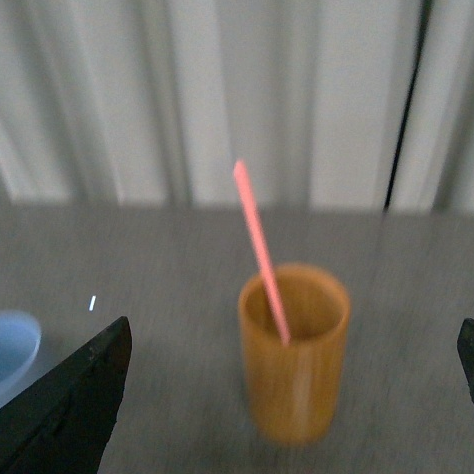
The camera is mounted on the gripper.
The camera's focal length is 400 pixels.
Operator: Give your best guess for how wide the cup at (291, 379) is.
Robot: About 7.5 cm across.
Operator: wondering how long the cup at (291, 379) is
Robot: close to 15.0 cm
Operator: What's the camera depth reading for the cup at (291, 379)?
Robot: Looks like 28.8 cm.
